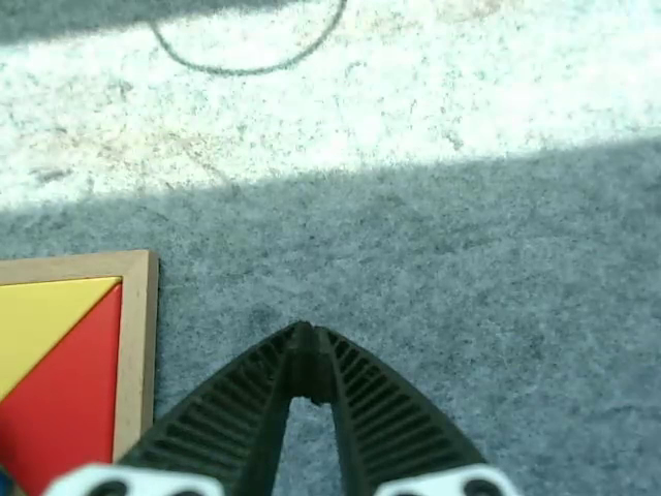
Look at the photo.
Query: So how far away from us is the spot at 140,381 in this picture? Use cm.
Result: 16.1
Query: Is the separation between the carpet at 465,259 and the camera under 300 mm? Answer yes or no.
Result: yes
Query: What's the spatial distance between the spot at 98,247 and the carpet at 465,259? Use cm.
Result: 14.1
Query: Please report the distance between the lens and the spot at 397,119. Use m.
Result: 0.188
